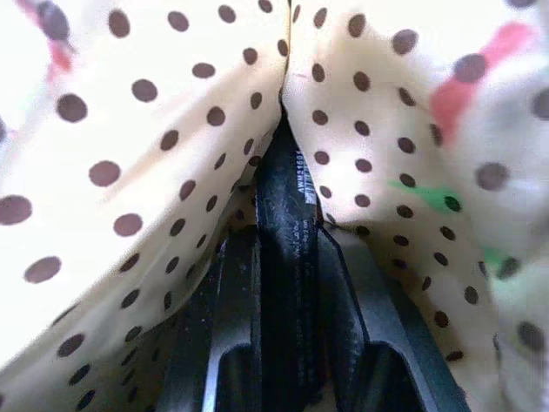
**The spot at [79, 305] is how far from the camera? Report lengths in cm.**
6.1 centimeters.

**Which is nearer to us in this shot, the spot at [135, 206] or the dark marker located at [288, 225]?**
The spot at [135, 206], it seems.

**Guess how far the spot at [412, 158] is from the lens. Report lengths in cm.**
It's roughly 7.0 centimeters from the lens.

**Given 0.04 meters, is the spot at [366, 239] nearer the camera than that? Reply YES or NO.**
NO.

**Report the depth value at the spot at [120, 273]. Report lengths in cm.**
About 6.6 centimeters from the camera.

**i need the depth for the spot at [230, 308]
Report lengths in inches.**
Looks like 2.5 inches.

